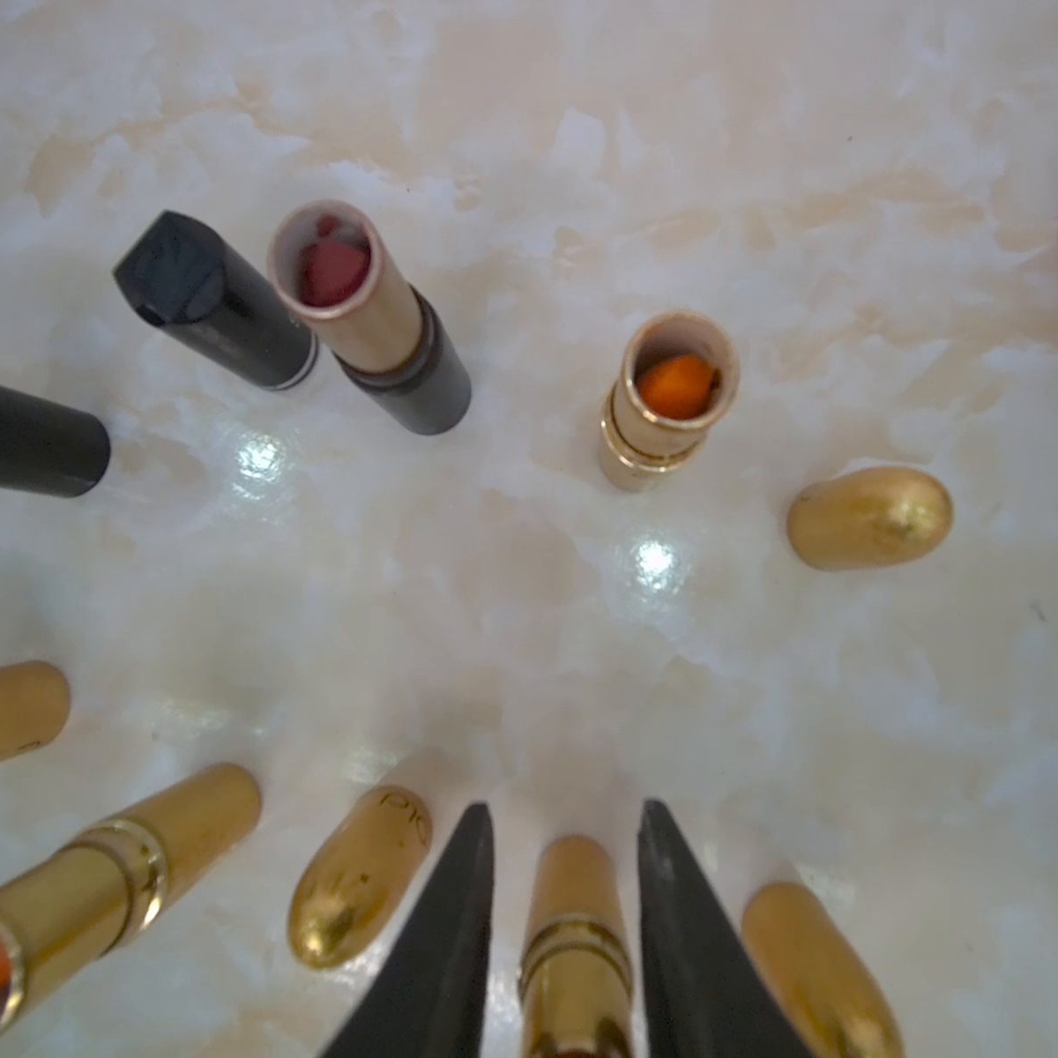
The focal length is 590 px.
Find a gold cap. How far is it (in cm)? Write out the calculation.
Position in the image: (356, 879)
Edges: (302, 961), (414, 794)
Size in pixels = √((414 - 302)² + (961 - 794)²) = 201 px
Physical size ≈ 3.6 cm
Distance = focal length × physical size / size in pixels = 590 × 3.6 / 201 = 10.6 cm
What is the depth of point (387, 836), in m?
0.116
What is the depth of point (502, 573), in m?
0.139
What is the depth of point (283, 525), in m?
0.142
